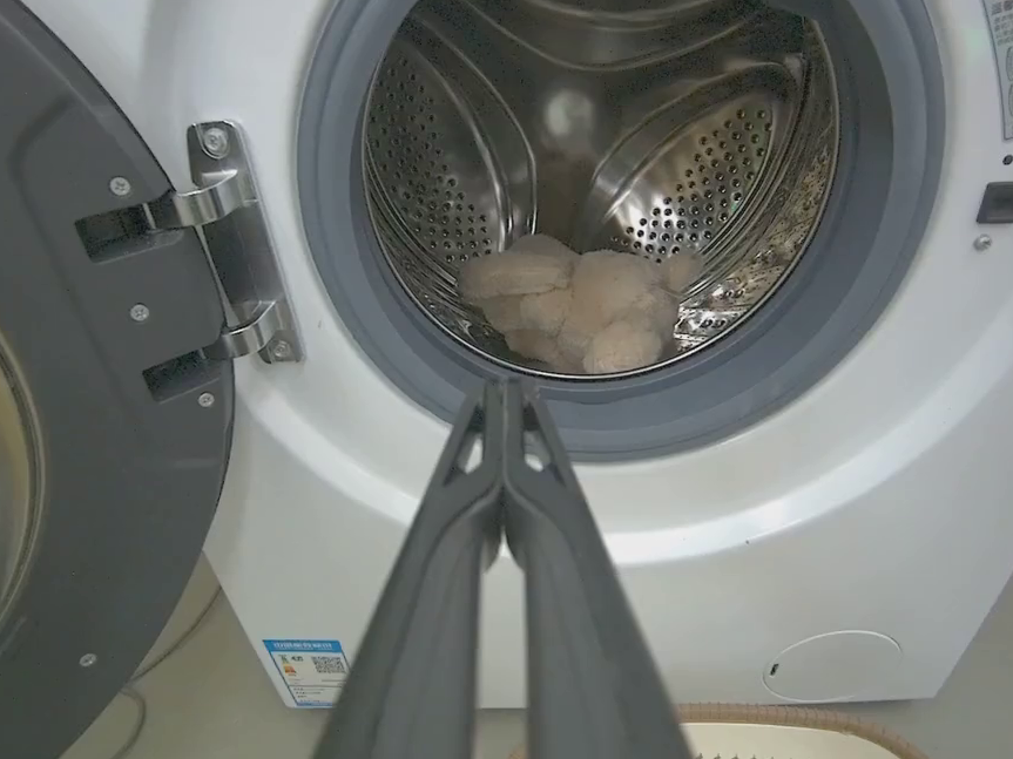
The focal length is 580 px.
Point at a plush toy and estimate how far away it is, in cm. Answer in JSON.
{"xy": [580, 309], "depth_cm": 54.5}
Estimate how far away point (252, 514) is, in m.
0.407
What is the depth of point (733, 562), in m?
0.411
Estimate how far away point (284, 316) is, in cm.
34.2
